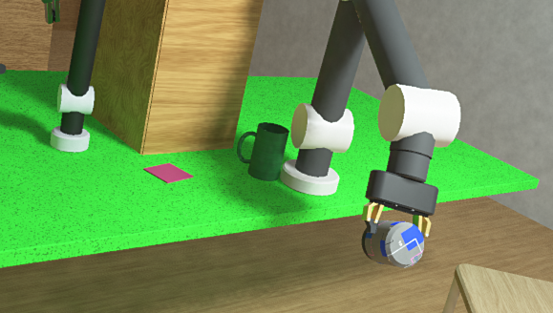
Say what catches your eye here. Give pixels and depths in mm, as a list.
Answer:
- tile [168,173]: 1517 mm
- mug [265,151]: 1575 mm
- jar [393,243]: 1182 mm

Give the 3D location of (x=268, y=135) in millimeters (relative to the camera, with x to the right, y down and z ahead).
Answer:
(-16, -47, 1563)

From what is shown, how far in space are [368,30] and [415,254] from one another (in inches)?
17.28

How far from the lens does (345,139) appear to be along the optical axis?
1559 millimetres

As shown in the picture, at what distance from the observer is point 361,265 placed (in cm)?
280.9

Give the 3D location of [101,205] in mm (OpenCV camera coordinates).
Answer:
(-318, 89, 1323)

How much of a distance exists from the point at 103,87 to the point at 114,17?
0.168m

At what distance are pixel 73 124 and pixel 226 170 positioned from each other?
343mm

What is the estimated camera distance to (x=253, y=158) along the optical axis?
5.242ft

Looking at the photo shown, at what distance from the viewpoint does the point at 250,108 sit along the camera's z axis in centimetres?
209.4

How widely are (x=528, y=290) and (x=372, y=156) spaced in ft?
1.755

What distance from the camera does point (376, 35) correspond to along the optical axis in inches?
52.49

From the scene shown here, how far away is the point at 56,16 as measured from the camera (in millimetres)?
1887

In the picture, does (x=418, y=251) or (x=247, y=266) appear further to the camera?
(x=247, y=266)

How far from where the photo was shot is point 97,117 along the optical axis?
1.726 m

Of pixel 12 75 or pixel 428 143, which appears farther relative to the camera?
pixel 12 75

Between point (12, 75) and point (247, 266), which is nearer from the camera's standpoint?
point (12, 75)

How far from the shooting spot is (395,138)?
1.230 meters
